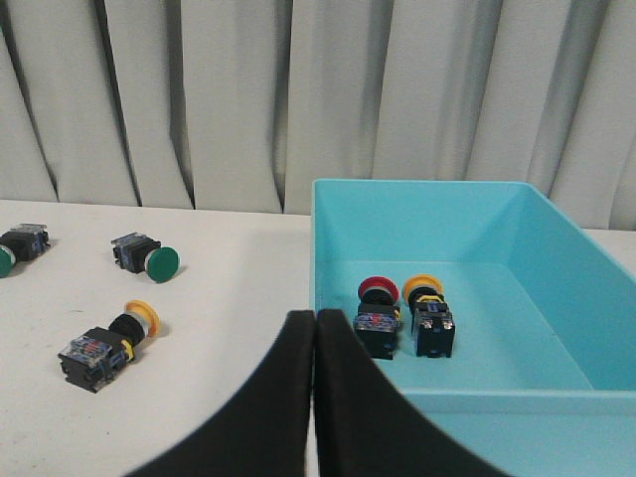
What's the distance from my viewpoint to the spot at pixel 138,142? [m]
about 0.64 m
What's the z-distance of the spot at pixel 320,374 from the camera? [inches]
about 4 in
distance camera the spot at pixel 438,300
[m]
about 0.44 m
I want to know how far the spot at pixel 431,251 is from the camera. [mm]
about 565 mm
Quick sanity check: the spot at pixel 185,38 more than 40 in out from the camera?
no
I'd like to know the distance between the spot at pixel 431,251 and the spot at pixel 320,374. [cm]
about 49 cm
